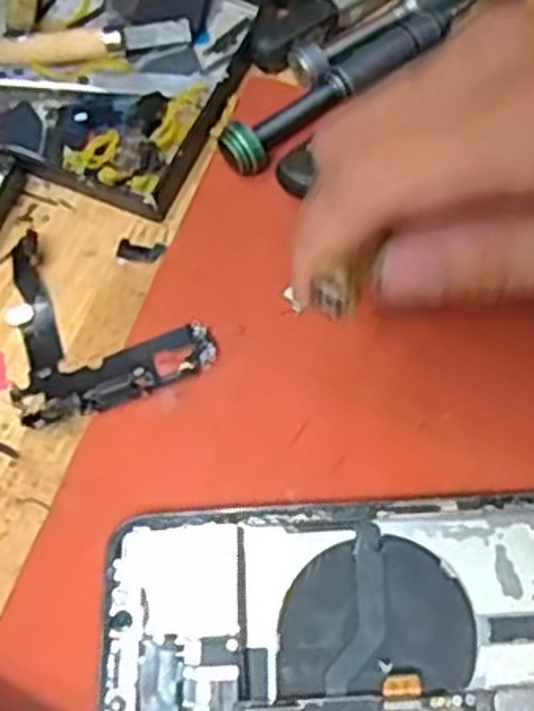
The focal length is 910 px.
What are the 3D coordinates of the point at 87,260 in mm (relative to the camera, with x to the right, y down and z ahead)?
(-60, -32, 310)

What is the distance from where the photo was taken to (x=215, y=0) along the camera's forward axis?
337 millimetres

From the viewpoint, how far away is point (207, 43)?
0.332 m

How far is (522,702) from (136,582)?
109 mm

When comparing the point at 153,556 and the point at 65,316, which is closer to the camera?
the point at 153,556

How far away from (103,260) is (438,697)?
172mm

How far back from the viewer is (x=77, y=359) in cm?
29.7

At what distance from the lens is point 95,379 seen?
290mm

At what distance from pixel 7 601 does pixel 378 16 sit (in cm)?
23.1

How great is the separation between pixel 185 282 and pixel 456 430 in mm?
100

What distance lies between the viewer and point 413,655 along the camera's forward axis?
24.8 cm

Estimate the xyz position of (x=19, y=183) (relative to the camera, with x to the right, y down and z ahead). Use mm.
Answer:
(-86, -60, 322)

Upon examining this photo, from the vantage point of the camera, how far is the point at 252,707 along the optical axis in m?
0.245

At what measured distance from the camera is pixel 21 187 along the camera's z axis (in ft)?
1.055

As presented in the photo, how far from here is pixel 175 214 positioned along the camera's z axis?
0.312m

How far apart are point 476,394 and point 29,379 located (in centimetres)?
14.1

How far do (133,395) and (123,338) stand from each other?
0.97 inches

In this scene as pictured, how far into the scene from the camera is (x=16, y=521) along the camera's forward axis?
282 mm

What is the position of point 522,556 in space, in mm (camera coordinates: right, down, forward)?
(72, 56, 254)

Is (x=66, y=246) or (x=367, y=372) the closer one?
(x=367, y=372)

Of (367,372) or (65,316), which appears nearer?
(367,372)
